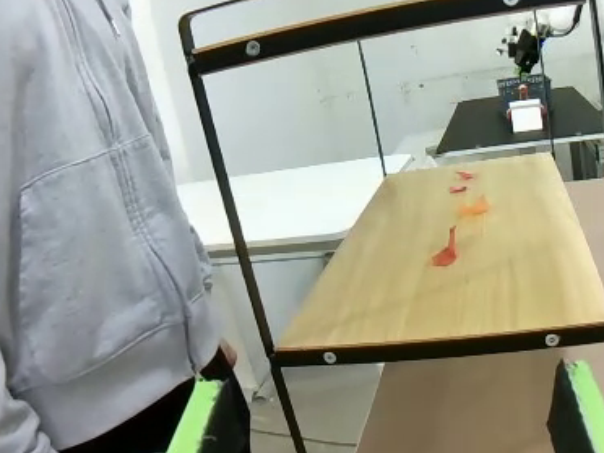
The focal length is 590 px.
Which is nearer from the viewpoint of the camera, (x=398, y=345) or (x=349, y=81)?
(x=398, y=345)

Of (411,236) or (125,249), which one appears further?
(125,249)

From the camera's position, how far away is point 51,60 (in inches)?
19.37

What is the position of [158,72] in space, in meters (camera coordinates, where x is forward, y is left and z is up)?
(1.939, 0.498, 0.524)

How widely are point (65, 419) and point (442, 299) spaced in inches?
14.40

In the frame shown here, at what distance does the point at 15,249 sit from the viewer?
0.472 m

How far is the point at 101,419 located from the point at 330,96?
3232mm

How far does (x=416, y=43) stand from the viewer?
336.3 cm

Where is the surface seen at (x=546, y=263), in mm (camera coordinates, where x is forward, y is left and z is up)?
(369, -162, -26)

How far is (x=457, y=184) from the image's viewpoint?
578mm

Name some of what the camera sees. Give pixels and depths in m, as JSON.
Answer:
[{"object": "shelf", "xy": [476, 258], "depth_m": 0.401}]

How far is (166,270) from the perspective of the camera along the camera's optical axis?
601 mm

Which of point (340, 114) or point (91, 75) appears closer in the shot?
point (91, 75)

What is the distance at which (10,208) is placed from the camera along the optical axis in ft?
1.525

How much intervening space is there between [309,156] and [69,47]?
2.677 metres

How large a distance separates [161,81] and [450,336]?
1817 mm

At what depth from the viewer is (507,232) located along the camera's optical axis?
43.5cm

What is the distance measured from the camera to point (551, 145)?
5.517 ft
